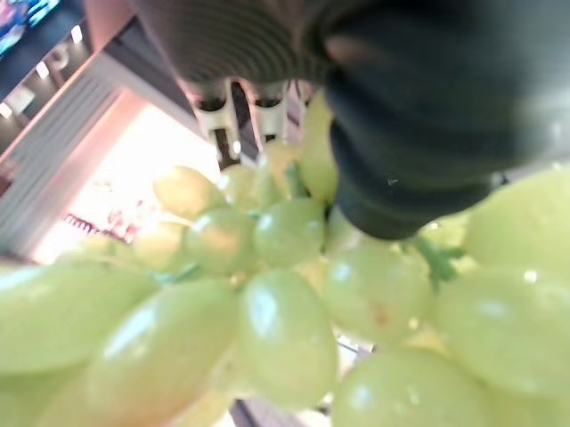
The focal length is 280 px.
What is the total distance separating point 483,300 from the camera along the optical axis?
63 mm

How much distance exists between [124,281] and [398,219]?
0.074 meters

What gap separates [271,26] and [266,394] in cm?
8.9

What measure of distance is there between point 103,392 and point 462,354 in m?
0.081

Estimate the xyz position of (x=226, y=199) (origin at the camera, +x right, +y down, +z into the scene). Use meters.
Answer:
(-0.025, -0.012, 0.111)

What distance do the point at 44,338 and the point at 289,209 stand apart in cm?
6.9

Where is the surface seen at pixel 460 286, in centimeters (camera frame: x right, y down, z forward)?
(4.1, 1.3, 6.7)

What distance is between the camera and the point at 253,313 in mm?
74

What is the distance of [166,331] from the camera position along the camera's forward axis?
2.55 inches

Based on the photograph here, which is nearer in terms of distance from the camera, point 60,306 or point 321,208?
point 60,306

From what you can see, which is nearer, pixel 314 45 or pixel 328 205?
pixel 314 45

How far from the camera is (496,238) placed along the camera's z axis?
0.231 ft

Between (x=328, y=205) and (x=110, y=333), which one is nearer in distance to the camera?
(x=110, y=333)

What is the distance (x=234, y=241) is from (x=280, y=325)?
0.034m

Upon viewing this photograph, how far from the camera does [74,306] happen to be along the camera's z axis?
0.069m

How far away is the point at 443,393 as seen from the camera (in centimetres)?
6.1

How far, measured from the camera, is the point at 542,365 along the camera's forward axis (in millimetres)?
58

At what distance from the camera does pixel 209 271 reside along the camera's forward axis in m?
0.095

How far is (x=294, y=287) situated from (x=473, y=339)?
0.043 meters

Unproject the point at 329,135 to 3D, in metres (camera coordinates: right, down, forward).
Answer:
(0.009, -0.022, 0.066)

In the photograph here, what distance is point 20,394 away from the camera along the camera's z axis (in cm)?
6.1
